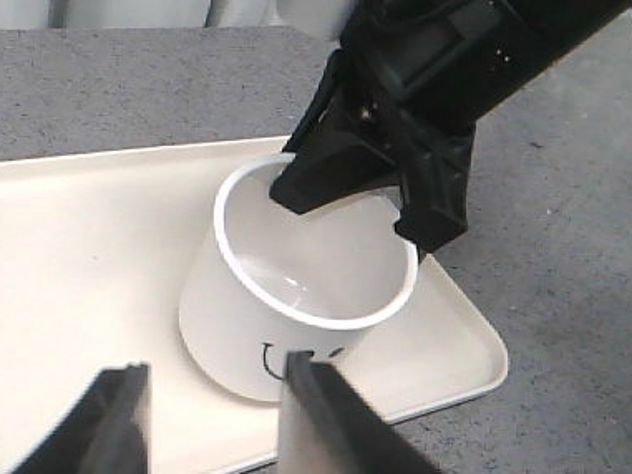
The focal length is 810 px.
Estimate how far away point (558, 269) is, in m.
0.556
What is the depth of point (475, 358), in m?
0.463
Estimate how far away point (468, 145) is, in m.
0.316
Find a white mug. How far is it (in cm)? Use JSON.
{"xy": [279, 280], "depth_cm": 41.7}
